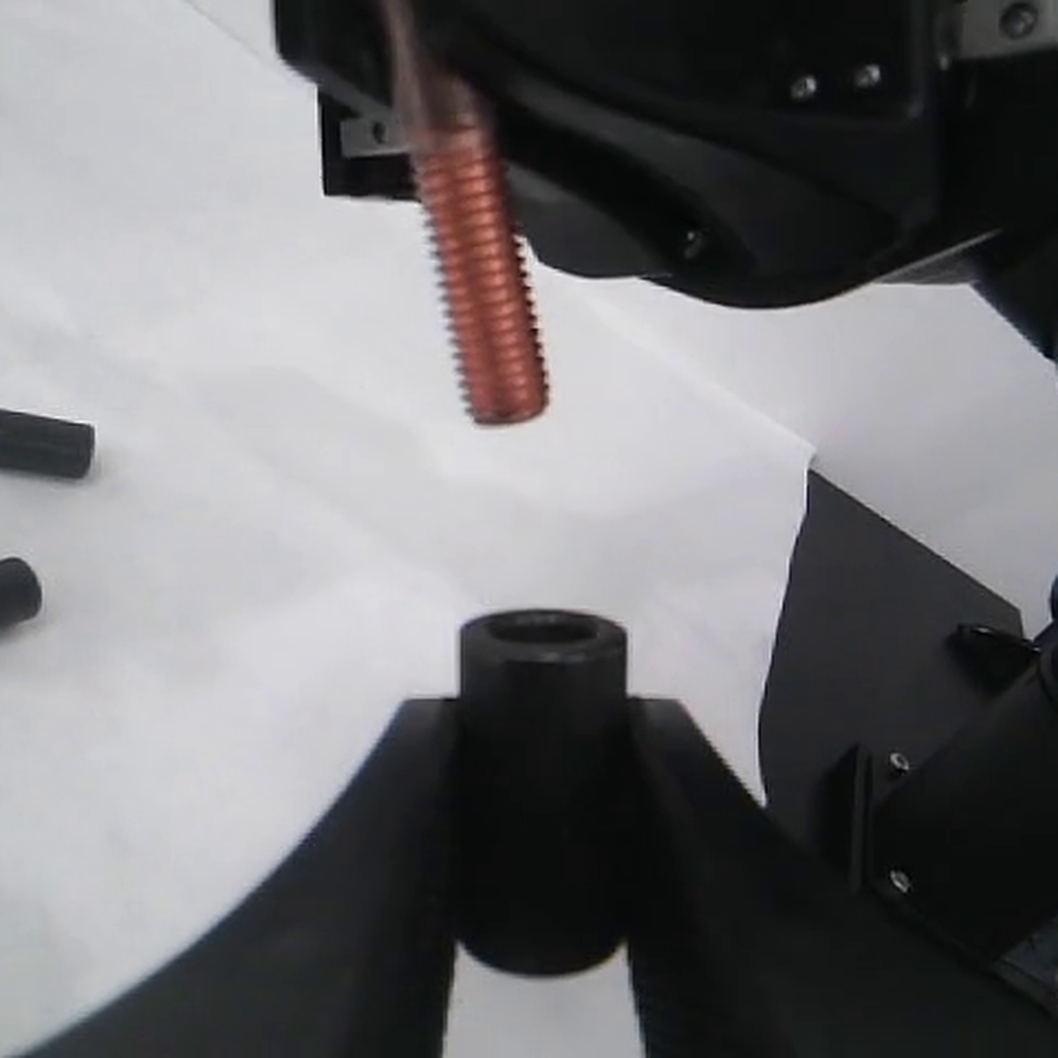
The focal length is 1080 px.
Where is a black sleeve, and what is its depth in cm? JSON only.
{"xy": [538, 849], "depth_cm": 10.4}
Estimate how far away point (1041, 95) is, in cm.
13.7
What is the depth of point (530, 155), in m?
0.128
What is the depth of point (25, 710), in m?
0.272
